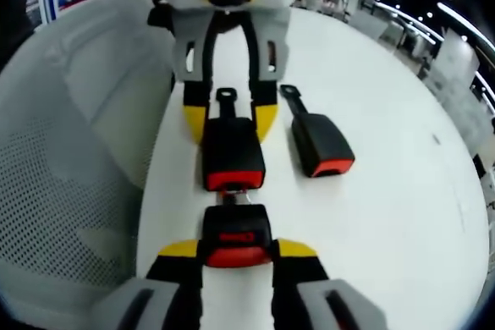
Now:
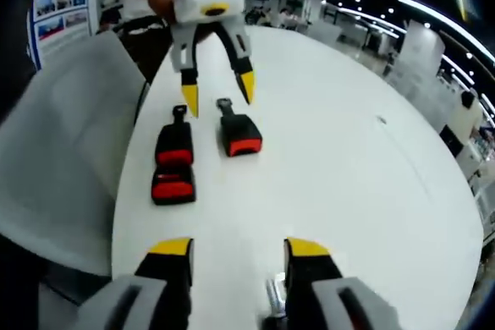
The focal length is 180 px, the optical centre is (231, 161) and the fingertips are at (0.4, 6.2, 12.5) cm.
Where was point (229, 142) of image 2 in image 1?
[316, 160]
